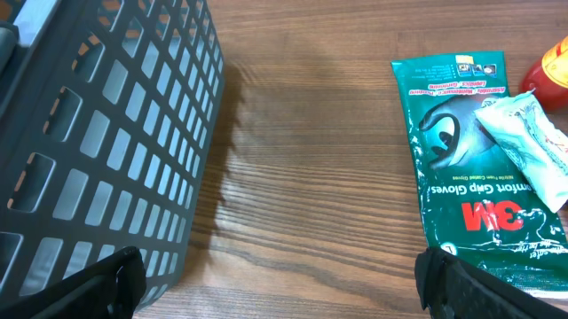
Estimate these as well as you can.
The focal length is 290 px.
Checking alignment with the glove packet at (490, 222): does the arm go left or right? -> right
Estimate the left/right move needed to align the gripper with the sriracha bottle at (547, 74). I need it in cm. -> 29.2 right
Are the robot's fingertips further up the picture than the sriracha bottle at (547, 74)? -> no
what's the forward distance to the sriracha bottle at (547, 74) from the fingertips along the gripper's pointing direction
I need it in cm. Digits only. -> 25.7
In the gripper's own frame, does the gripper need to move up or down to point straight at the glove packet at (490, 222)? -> down
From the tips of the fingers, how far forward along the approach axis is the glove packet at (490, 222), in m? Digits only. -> 0.171
